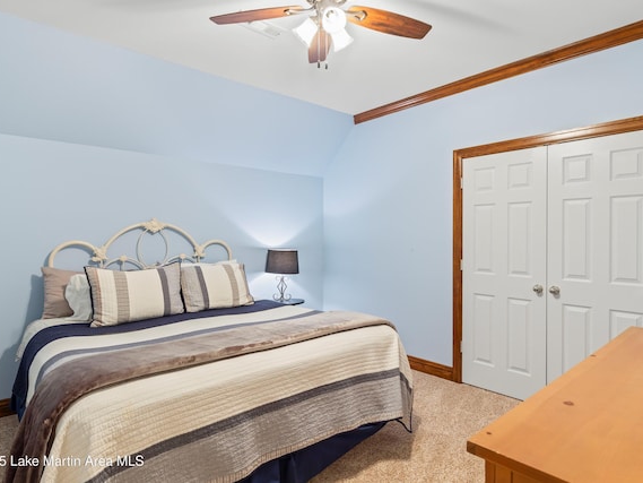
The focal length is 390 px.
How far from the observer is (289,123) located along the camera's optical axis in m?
3.97

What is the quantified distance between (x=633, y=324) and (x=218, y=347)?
2.59 metres

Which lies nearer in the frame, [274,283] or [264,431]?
[264,431]

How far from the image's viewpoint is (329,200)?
4.72 metres

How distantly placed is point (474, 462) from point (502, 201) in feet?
6.31

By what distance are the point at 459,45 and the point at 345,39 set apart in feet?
3.31

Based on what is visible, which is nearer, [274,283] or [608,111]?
[608,111]

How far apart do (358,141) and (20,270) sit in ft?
10.7

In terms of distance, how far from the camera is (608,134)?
2564mm

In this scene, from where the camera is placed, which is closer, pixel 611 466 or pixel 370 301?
pixel 611 466

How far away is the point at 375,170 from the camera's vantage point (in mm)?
4121

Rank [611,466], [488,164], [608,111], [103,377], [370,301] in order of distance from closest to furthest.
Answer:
[611,466]
[103,377]
[608,111]
[488,164]
[370,301]

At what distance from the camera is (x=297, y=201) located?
4571mm

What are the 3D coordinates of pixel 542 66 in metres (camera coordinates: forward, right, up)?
(2.87, 1.65, 1.31)

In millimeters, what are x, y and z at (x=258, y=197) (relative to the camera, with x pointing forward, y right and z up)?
(4232, -688, 481)

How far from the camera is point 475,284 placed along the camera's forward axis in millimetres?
3282

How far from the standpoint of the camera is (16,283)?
2805mm

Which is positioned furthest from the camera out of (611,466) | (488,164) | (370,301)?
(370,301)

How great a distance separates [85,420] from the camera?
1341 millimetres

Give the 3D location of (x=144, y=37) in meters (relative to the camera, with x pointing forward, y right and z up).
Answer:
(2.57, -1.17, 1.34)

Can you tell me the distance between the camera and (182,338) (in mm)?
2161

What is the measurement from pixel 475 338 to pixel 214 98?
3046 millimetres

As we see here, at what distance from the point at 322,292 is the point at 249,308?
1768 mm
